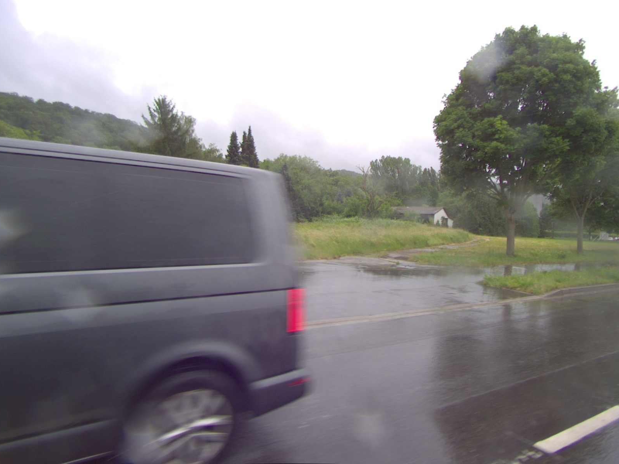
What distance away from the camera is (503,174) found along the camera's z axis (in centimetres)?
2099

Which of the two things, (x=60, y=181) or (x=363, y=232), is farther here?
(x=60, y=181)

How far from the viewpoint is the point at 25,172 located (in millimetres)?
41916

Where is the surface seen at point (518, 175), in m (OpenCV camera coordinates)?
(10.65, -2.78, 19.86)

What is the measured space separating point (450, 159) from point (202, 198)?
144 ft

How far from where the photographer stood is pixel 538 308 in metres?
10.9

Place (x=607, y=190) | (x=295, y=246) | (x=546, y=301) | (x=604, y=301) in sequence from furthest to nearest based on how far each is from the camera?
1. (x=607, y=190)
2. (x=604, y=301)
3. (x=546, y=301)
4. (x=295, y=246)

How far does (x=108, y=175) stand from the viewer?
64992 millimetres

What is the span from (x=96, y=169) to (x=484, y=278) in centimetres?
6812

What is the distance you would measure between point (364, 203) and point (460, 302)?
69728mm

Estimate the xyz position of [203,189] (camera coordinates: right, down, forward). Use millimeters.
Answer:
(-16408, -6352, 58333)

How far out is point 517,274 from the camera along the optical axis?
484 inches

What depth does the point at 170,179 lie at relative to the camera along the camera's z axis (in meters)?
54.3

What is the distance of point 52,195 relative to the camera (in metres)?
48.4

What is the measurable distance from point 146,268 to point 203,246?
5.21ft

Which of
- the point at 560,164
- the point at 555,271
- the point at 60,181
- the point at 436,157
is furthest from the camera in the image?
the point at 60,181

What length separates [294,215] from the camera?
9.17 feet

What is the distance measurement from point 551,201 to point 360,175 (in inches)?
1933

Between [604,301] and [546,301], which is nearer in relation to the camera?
[546,301]

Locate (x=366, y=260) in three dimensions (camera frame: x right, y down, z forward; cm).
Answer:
(43, 21, 294)

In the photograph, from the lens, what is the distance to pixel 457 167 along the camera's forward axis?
65.8 ft

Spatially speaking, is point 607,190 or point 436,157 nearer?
point 436,157

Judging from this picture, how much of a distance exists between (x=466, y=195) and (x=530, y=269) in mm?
12692
